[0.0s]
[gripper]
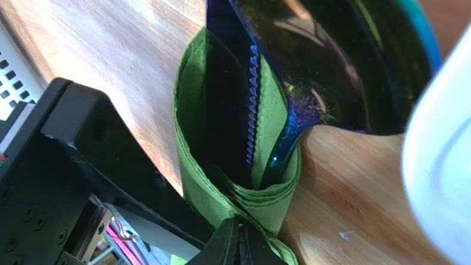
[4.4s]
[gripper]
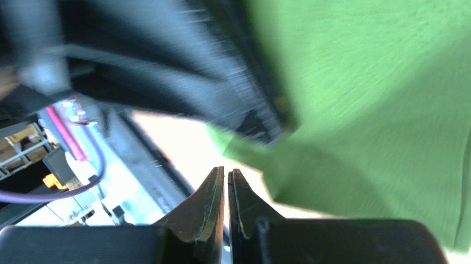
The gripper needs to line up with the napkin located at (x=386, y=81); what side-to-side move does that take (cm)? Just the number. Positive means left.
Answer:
-4.8
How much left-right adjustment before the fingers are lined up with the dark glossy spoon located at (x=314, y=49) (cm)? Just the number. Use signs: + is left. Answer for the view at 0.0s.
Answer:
-1.3
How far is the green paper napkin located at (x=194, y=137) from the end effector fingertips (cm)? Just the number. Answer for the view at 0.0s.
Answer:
4.3
